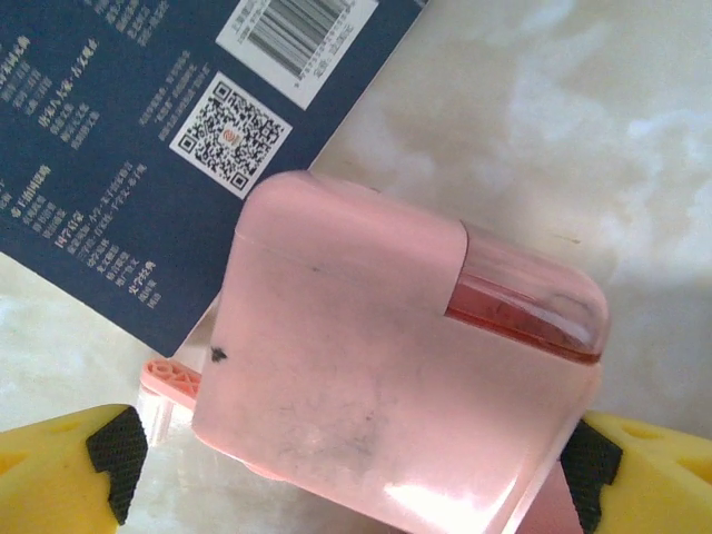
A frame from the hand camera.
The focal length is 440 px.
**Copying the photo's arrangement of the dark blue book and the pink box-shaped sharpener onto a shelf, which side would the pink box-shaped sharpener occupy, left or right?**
Right

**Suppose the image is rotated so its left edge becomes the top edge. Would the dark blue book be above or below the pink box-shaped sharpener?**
Above

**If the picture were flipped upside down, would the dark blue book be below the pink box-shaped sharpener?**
Yes

